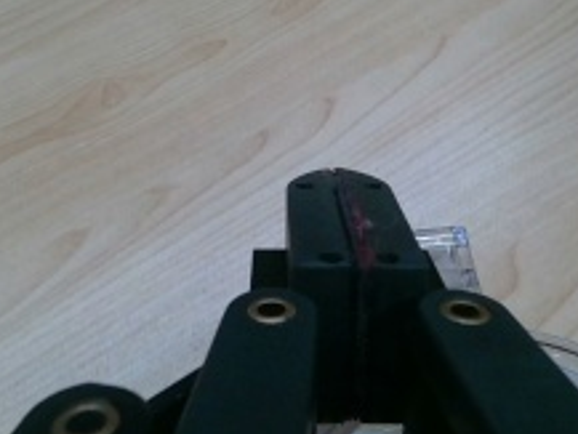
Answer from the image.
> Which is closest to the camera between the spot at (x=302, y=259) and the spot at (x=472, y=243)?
The spot at (x=302, y=259) is nearer the lens.
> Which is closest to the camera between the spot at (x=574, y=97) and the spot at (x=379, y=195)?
The spot at (x=379, y=195) is nearer the lens.
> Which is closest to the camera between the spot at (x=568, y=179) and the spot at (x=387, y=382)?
The spot at (x=387, y=382) is nearer the lens.
